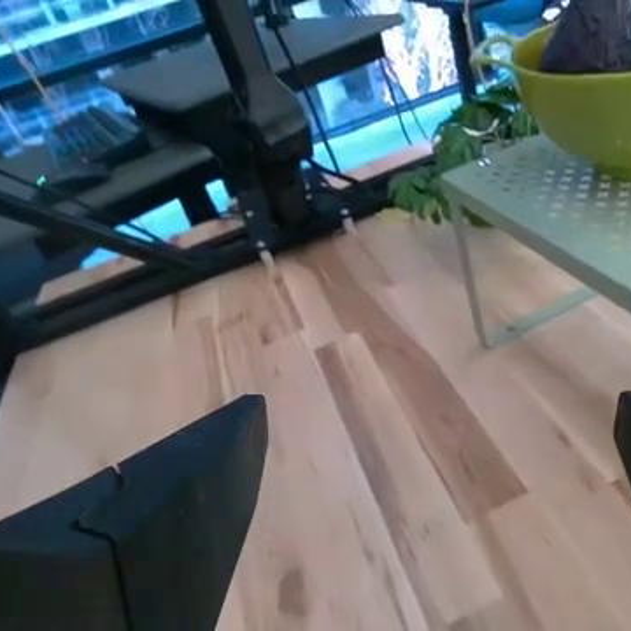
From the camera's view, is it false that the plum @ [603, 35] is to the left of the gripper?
yes
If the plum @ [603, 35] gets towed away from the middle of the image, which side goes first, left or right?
right
